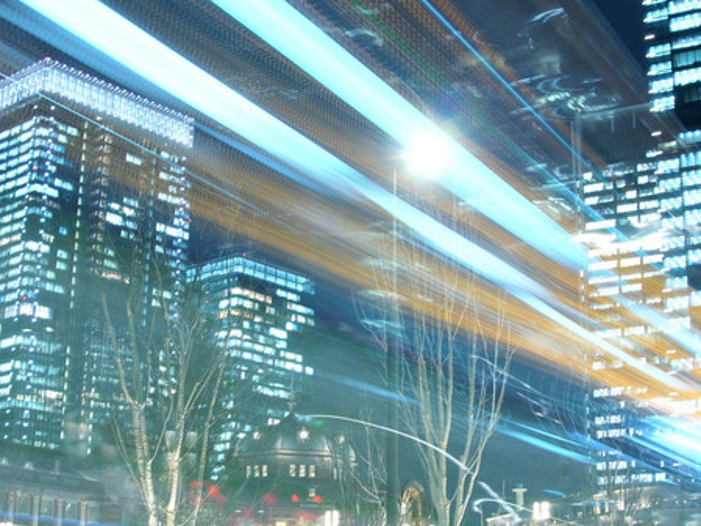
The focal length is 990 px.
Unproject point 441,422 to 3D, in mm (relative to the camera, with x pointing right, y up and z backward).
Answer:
(2375, -4165, -25714)

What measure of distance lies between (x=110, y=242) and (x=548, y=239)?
13.3 metres

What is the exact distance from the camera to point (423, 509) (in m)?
34.4

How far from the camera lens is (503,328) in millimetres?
26250

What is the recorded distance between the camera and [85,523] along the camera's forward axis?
74931 millimetres

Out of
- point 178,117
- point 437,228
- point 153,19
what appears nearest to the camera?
point 153,19

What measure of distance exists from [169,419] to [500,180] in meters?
13.1

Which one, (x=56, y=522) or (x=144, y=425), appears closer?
(x=144, y=425)

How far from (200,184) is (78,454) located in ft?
170

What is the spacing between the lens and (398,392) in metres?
26.4

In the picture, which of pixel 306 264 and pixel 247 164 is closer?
pixel 247 164

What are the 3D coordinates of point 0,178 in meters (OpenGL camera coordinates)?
(-10.39, 2.50, -29.67)

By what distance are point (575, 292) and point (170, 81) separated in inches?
752

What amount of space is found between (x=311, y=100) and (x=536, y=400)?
21.3 metres

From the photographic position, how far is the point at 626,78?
3089 cm

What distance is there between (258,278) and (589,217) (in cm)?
1174

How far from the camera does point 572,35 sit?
22459 mm

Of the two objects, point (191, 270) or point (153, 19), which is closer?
point (153, 19)

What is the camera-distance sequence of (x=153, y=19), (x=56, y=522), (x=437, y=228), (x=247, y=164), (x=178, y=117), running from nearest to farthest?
(x=153, y=19) < (x=178, y=117) < (x=247, y=164) < (x=437, y=228) < (x=56, y=522)

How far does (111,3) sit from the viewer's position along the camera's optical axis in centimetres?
1155

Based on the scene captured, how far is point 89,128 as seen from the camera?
23.5 metres

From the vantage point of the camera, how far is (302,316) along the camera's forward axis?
4005cm

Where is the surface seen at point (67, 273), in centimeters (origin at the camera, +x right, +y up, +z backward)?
(-940, -37, -3312)
